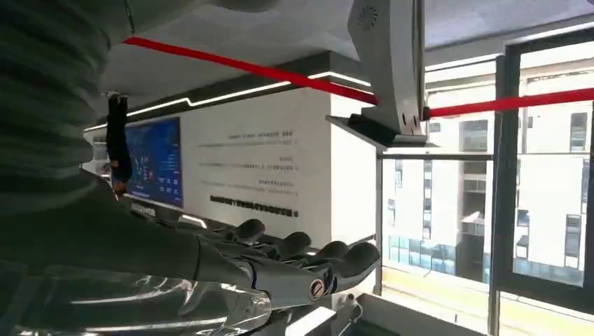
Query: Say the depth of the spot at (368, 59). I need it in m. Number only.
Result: 1.22
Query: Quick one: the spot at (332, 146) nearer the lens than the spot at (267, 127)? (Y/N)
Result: Y
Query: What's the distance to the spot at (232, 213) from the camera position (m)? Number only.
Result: 4.41
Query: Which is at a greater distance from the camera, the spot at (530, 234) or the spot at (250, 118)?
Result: spot at (250, 118)
